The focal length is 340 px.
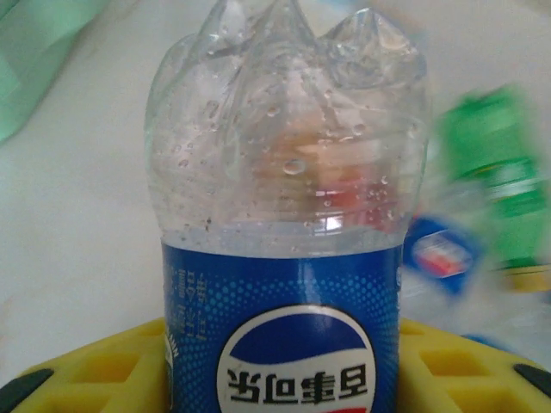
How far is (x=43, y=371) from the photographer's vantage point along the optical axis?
0.208 feet

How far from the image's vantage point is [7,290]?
17.0 centimetres

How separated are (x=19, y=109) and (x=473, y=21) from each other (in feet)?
1.48

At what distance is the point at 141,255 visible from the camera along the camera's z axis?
196mm

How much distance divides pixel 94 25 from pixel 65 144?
92 millimetres

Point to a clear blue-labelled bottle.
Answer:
(284, 172)

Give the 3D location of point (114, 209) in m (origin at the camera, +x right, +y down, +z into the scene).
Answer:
(-0.096, 0.002, 0.199)

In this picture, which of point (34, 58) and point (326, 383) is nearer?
point (326, 383)

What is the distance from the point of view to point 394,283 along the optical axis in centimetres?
6.5

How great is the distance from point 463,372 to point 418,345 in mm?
10

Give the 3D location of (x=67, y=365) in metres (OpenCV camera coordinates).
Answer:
(-0.041, 0.031, 0.065)

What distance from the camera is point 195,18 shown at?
0.854 feet

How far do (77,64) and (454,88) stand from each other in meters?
0.33

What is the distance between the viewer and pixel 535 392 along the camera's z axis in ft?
0.18

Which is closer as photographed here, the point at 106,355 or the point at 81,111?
the point at 106,355

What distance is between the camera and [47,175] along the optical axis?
0.19 meters

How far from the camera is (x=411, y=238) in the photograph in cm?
20.5

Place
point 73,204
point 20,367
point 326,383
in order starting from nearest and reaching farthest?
1. point 326,383
2. point 20,367
3. point 73,204
